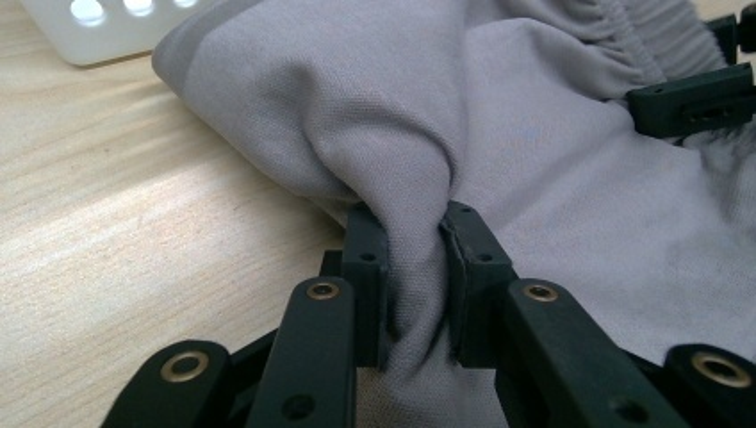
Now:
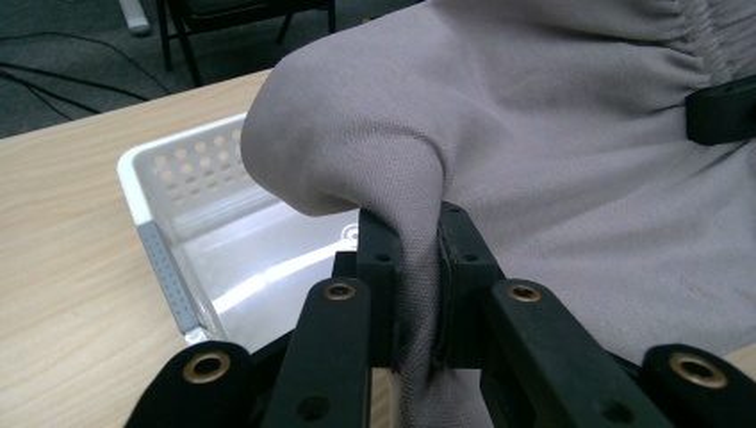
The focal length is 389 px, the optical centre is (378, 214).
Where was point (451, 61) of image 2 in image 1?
out of view
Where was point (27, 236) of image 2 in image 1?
out of view
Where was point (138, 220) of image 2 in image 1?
out of view
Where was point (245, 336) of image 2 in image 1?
out of view
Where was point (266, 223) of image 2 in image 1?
out of view
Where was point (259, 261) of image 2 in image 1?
out of view
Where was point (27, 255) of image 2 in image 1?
out of view
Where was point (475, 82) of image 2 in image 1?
out of view
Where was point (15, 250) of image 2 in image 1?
out of view
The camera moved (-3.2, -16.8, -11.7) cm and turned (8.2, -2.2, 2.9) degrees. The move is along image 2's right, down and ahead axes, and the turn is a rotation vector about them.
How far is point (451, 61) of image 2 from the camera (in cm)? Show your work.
Same point in image 1: out of view, so can't triangulate
Estimated depth: about 13.6 cm
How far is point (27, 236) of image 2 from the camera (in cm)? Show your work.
Same point in image 1: out of view, so can't triangulate
Estimated depth: about 31.1 cm
